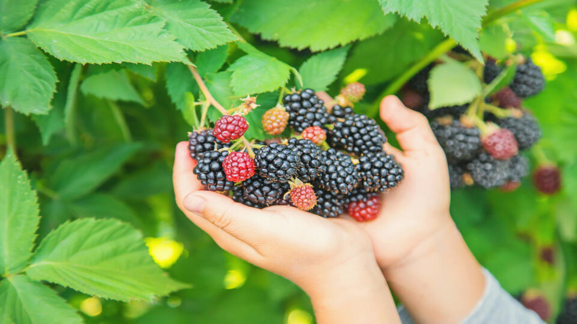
the green stem seen at (10, 128) how wide
Use centimeters. Use a full sentence.
=> The green stem seen at (10, 128) has a width of 0.3 cm.
How much jaw opening does the blackberry seen at (356, 135) require (centimeters)? Use a full sentence.
=> A grasp on the blackberry seen at (356, 135) requires a jaw opening of about 1.7 cm.
Estimate the distance that separates the green stem seen at (10, 128) and the berry stem seen at (206, 90). Use centimeters. Use a full sentence.
=> distance from the green stem seen at (10, 128) to the berry stem seen at (206, 90) is roughly 10.6 cm
Camera distance of the blackberry seen at (356, 135) (centimeters)? Use a full sentence.
=> Judging by eye, the blackberry seen at (356, 135) is 20.6 cm from the camera.
closest to cam between the berry stem seen at (206, 90) and the green stem seen at (10, 128)? Use a full sentence.
=> Weighing the berry stem seen at (206, 90) against the green stem seen at (10, 128) for camera distance, the nearer is the berry stem.
Camera distance of the green leaf seen at (101, 266) (centimeters)? Use a full sentence.
=> The estimated depth of the green leaf seen at (101, 266) from the camera is 19.9 cm.
